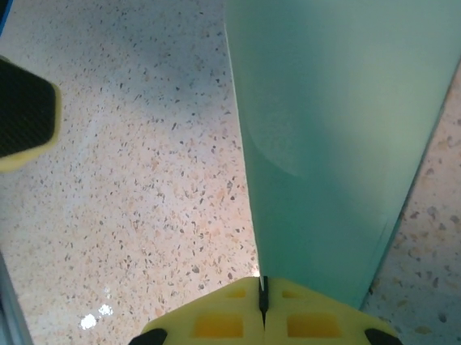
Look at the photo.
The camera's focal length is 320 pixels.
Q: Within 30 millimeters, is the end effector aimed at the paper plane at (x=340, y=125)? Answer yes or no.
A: No
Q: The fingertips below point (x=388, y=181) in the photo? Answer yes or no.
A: Yes
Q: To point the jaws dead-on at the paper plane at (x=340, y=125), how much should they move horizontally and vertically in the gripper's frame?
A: Right 2.7 centimeters; up 3.8 centimeters
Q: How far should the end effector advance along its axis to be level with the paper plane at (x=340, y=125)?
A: 4.3 centimeters
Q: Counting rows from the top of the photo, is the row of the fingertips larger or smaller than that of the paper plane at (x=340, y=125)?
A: Larger
